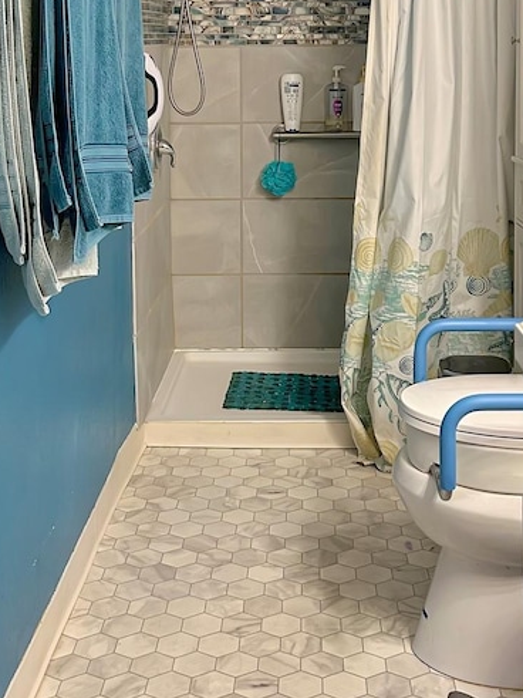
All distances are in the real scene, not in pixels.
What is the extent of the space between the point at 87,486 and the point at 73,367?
35 cm

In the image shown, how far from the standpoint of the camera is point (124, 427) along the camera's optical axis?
364 centimetres

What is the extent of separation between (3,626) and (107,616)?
0.59 meters

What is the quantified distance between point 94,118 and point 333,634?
1197mm

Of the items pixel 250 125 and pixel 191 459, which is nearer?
pixel 191 459

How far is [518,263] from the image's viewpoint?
3465 mm

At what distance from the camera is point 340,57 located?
4.65 meters

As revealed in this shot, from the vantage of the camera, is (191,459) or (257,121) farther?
(257,121)

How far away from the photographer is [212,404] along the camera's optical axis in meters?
4.28

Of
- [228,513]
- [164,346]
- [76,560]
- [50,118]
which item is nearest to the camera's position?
[50,118]

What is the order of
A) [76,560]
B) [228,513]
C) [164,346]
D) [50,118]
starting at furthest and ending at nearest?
1. [164,346]
2. [228,513]
3. [76,560]
4. [50,118]

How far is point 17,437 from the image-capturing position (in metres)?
2.28

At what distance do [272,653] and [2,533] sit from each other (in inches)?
27.1

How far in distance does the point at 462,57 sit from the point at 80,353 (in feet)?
4.90

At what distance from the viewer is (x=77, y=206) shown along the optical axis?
7.24 ft

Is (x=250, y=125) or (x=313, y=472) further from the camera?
(x=250, y=125)

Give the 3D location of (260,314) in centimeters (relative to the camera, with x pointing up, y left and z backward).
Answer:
(14, 0, -487)

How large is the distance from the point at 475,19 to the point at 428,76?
21 centimetres

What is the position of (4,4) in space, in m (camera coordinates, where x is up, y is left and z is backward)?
(0.56, 0.42, -2.00)

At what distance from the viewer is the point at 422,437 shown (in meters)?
2.47

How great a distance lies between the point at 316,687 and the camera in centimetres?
237

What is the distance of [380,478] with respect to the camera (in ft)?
12.1

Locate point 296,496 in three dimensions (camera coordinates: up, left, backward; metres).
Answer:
(-0.43, -0.10, -3.52)
